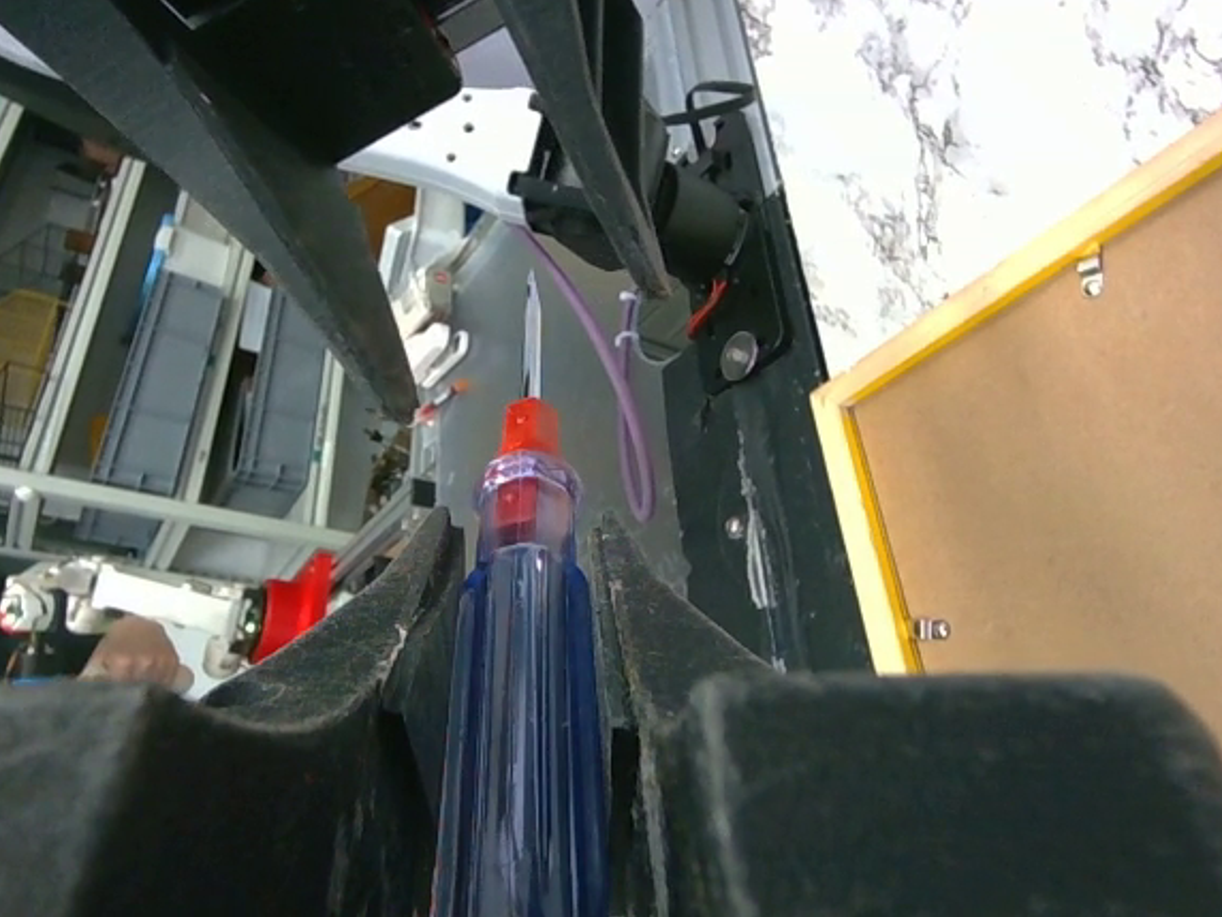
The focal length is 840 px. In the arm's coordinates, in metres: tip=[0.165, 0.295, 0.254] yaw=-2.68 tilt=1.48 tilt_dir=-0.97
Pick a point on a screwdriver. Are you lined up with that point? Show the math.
Screwdriver: pixel (524, 794)
Spot straight below the gripper: (1177, 677)
Gap right in the image ≈ 0.024 m, after correcting for the viewing angle (in raw pixels, the point is left of the landing spot)
Gap up in the image ≈ -0.048 m
Image right, in the arm's axes = (cos(yaw), sin(yaw)) = (cos(-2.68), sin(-2.68)) = (-0.895, -0.445)
Image up, in the arm's axes = (-sin(yaw), cos(yaw)) = (0.445, -0.895)
Move = gap right × image right + gap up × image up = 0.024 × (-0.895, -0.445) + (-0.048) × (0.445, -0.895) = (-0.043, 0.032) m
Target = tip + move = (0.165, 0.295) + (-0.043, 0.032) = (0.122, 0.327) m
Distance to move = √((-0.043)² + 0.032²) = 0.054 m
Lined up (within 0.02 m)? 0.054 ≥ 0.02, so no
